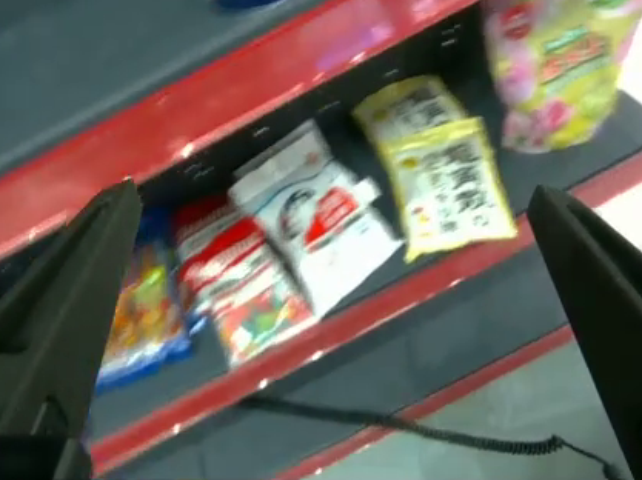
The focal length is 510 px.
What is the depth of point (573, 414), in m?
0.93
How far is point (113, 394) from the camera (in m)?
0.67
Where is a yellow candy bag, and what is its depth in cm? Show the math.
Position in the image: (428, 139)
Edges: (392, 181), (490, 147)
Span in pixels = √((490 − 392)² + (181 − 147)²) = 104 px
Physical span ≈ 13.7 cm
Depth = focal length × physical span ÷ span in pixels = 510 × 13.7 ÷ 104 = 67.2 cm
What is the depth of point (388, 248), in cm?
65.2
